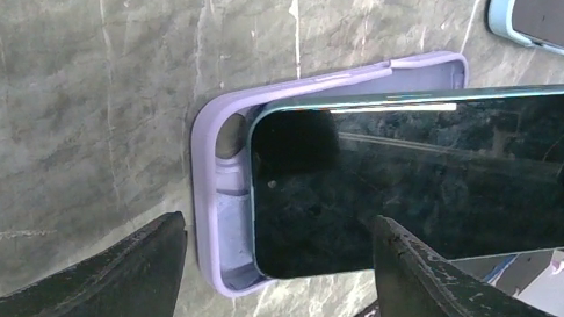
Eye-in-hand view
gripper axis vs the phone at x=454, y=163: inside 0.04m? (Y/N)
N

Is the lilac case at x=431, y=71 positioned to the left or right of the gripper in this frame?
right

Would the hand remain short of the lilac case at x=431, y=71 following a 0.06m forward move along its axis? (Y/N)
Y

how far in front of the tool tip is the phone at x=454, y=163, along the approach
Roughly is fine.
0.03m

